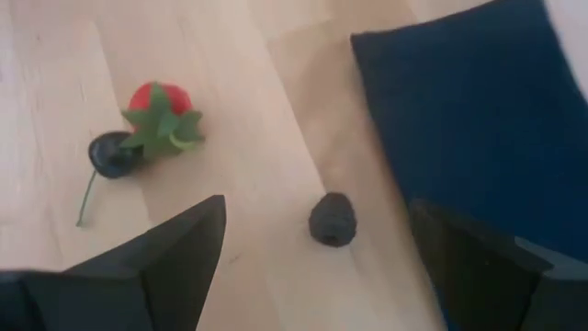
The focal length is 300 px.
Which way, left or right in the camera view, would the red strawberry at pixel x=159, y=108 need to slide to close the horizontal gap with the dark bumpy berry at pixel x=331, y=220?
right
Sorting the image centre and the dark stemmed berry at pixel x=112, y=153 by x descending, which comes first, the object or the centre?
the centre
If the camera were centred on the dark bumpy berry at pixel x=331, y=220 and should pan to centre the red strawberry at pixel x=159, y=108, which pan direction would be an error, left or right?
right
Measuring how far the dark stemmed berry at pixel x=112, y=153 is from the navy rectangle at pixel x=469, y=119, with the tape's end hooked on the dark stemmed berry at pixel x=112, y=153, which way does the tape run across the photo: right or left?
right
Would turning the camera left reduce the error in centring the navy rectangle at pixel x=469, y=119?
no
